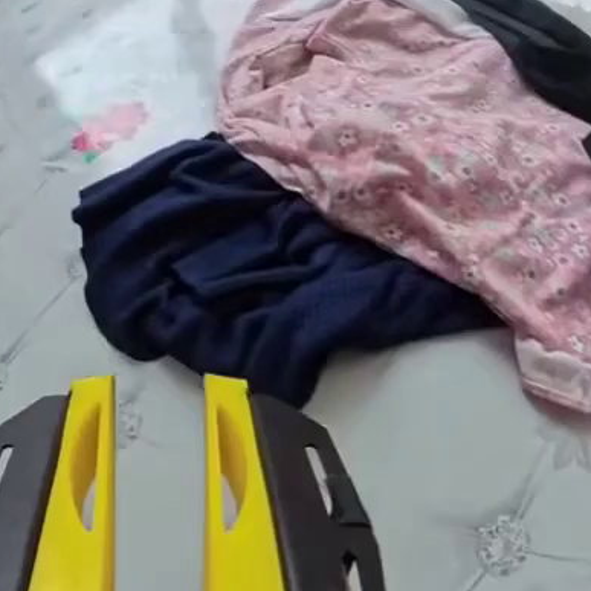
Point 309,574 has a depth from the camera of 64 millimetres.
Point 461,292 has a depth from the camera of 208 millimetres.
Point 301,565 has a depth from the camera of 65 millimetres.
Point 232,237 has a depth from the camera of 223 millimetres.
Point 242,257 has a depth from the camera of 214 millimetres.
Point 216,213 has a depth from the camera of 223 millimetres.
